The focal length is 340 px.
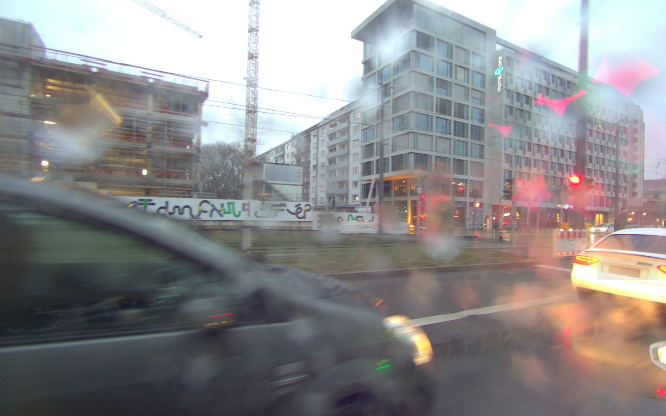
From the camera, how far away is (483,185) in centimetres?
6156

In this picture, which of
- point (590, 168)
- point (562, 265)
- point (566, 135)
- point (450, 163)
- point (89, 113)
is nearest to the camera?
point (562, 265)

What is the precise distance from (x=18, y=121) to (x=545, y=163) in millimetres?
80767

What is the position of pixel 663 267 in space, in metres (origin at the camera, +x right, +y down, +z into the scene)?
(4.47, 0.75, 4.66)

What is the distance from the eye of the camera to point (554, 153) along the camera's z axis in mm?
69706

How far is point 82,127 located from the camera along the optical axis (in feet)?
120

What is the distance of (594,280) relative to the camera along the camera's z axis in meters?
5.24

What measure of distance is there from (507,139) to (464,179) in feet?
40.7

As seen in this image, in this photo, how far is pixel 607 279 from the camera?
5.09 meters

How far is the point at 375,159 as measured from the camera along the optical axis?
2403 inches

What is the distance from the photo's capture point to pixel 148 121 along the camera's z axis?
129 ft

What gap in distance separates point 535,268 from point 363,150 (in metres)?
59.3

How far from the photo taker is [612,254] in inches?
202

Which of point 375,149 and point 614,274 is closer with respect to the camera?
point 614,274

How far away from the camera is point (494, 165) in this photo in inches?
2423

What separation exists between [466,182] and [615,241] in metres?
57.6

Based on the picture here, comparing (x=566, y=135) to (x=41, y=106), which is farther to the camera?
(x=566, y=135)

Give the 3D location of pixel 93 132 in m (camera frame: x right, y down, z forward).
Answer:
(-26.30, -8.07, 37.03)

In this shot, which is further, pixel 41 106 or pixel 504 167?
pixel 504 167

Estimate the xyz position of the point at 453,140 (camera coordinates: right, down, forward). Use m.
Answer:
(20.06, -11.44, 58.07)

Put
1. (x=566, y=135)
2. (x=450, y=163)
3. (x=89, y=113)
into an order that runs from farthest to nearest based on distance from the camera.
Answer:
(x=566, y=135), (x=450, y=163), (x=89, y=113)

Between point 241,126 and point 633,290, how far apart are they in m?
9.11

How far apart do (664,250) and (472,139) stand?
60.3 m
